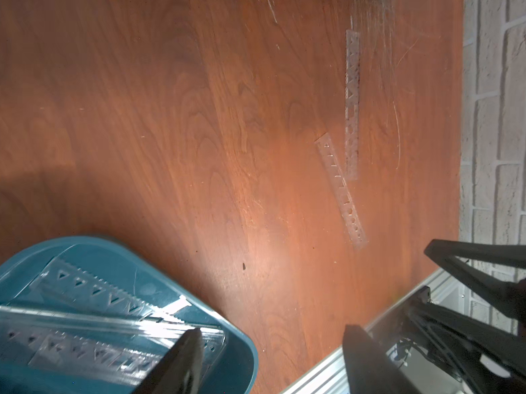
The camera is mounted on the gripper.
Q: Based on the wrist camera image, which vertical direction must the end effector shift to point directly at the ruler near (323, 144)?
up
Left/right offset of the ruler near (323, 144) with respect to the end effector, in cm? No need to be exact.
right by 7cm
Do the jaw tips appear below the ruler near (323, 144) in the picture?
yes
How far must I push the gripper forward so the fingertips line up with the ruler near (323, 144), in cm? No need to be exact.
approximately 28cm
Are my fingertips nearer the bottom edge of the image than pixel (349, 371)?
no
